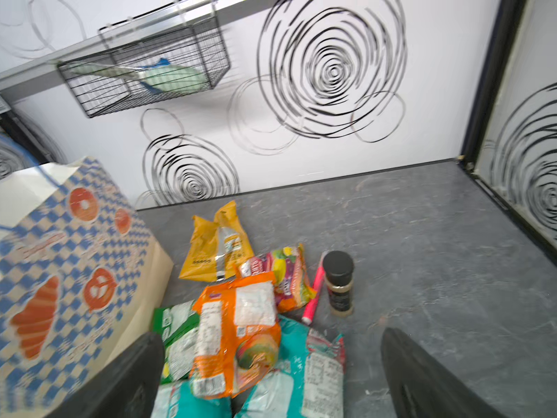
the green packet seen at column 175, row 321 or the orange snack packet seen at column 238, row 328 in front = the orange snack packet
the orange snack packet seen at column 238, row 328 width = 10.7 centimeters
